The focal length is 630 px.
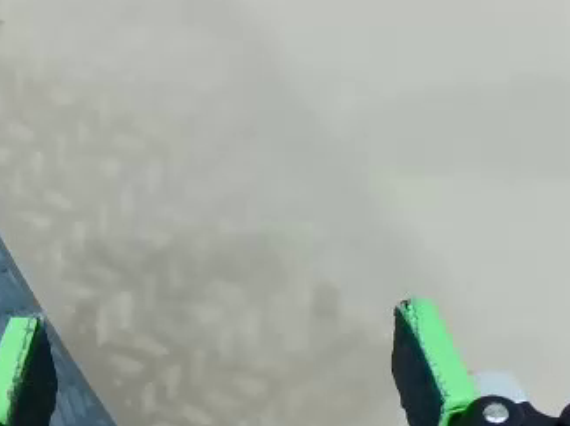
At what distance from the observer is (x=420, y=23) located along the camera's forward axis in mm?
250

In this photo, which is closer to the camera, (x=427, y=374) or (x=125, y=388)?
(x=427, y=374)

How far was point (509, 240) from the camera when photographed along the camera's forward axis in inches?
9.79

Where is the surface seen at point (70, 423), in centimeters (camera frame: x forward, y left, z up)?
(21.3, 7.6, -7.8)

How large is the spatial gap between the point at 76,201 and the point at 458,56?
16.9cm

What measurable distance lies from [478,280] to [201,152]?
4.83 inches

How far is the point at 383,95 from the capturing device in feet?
0.819

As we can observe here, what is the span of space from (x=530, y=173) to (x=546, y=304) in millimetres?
55

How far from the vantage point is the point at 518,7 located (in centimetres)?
24.9

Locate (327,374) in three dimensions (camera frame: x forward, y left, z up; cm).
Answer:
(24.9, -1.7, -6.5)

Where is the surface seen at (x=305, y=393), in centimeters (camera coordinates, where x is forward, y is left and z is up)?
(24.9, -0.8, -7.3)

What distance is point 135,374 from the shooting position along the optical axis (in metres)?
0.250

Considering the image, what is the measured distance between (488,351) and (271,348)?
0.088 m

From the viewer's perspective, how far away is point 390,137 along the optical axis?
24.9 centimetres

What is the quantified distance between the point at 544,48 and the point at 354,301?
0.133 metres

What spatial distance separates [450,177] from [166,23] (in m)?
0.132

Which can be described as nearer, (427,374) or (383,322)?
(427,374)

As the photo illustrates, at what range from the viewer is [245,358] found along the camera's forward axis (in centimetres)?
24.9

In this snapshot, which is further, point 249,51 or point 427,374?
point 249,51

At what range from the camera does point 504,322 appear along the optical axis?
0.249 meters

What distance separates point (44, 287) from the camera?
250 millimetres
